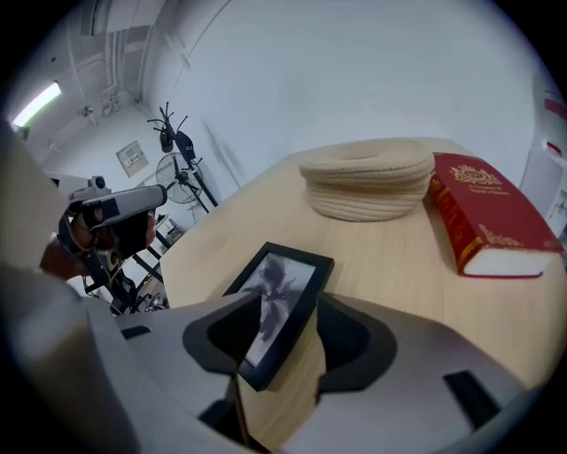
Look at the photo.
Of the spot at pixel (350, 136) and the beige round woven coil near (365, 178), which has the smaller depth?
the beige round woven coil near (365, 178)
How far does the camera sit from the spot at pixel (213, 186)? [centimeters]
187.1 cm
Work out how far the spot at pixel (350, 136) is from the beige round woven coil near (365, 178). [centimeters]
73.1 cm
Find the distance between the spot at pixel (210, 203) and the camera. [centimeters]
235.8 cm
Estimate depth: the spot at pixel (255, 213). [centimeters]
34.8 cm
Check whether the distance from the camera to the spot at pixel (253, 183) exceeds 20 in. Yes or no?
yes
